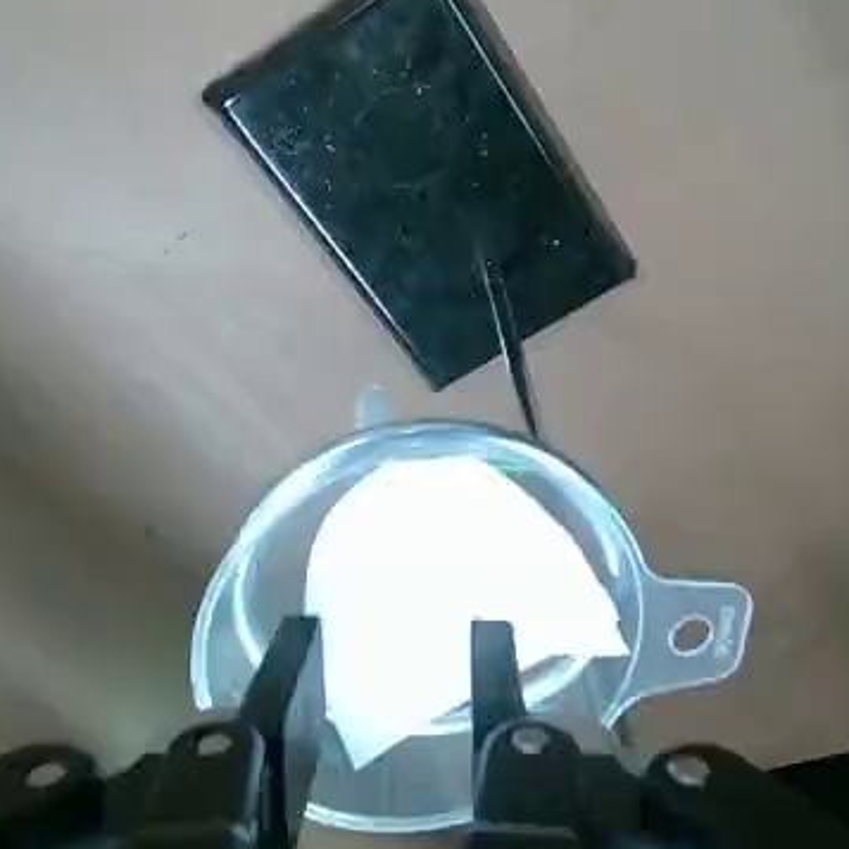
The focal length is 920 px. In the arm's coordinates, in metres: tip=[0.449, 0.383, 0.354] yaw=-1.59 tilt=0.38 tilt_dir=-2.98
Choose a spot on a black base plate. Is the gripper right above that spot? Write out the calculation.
Black base plate: at (388, 115)
Where the gripper would land: (400, 616)
Gap right in the picture: about 0.002 m
Gap up in the picture: about 0.007 m
Picture right, in the arm's axes = (cos(yaw), sin(yaw)) = (cos(-1.59), sin(-1.59)) = (-0.019, -1.000)
Picture up, in the arm's axes = (-sin(yaw), cos(yaw)) = (1.000, -0.019)
Move = gap right * picture right + gap up * picture up = 0.002 * (-0.019, -1.000) + 0.007 * (1.000, -0.019) = (0.007, -0.002) m
Goal = tip + move = (0.449, 0.383) + (0.007, -0.002) = (0.456, 0.381) m
Distance to move = sqrt(0.007^2 + (-0.002)^2) = 0.007 m
Lined up (within 0.02 m)? 0.007 < 0.02, so yes
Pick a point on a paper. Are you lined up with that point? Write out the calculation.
Paper: at (436, 543)
Where the gripper would land: (400, 616)
Gap right in the picture: about 0.007 m
Gap up in the picture: about 0.011 m
Picture right, in the arm's axes = (cos(yaw), sin(yaw)) = (cos(-1.59), sin(-1.59)) = (-0.019, -1.000)
Picture up, in the arm's axes = (-sin(yaw), cos(yaw)) = (1.000, -0.019)
Move = gap right * picture right + gap up * picture up = 0.007 * (-0.019, -1.000) + 0.011 * (1.000, -0.019) = (0.011, -0.007) m
Goal = tip + move = (0.449, 0.383) + (0.011, -0.007) = (0.460, 0.376) m
Distance to move = sqrt(0.011^2 + (-0.007)^2) = 0.013 m
Lined up (within 0.02 m)? 0.013 < 0.02, so yes
